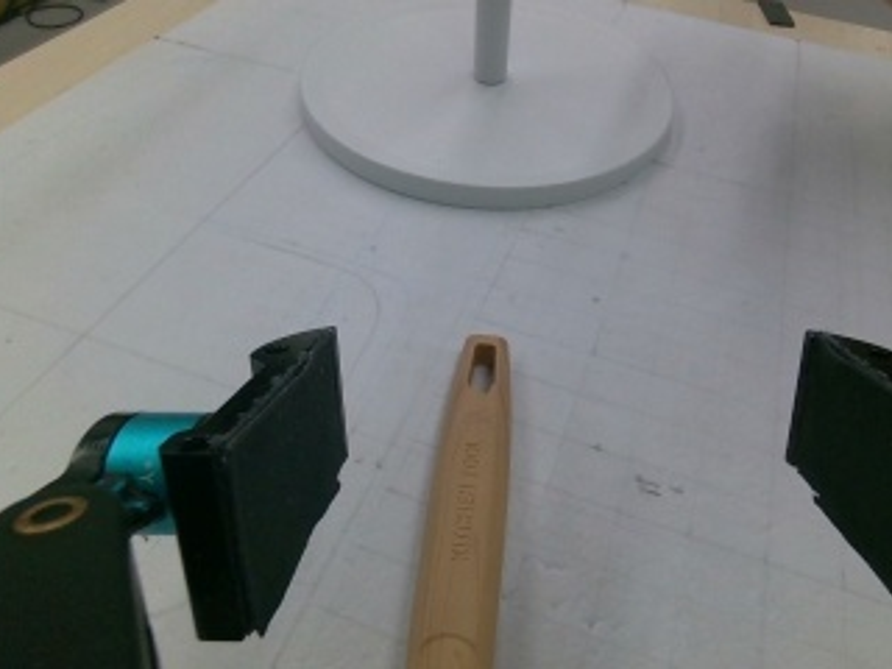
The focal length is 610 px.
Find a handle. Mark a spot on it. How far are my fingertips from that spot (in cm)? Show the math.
Where the fingertips would meet: at (559, 374), depth: about 11.4 cm
Handle: at (464, 514), depth: about 17.2 cm
Ahead = object depth - fingertip depth = 17.2 - 11.4 = 5.8 cm
Right of the fingertips: about -2.2 cm
Down from the fingertips: about 4.4 cm
Total distance = sqrt(ahead^2 + right^2 + down^2) = sqrt(5.8^2 + (-2.2)^2 + 4.4^2) = 7.6 cm
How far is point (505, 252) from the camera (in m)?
0.268
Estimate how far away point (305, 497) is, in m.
0.085
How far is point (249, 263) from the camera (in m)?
0.253
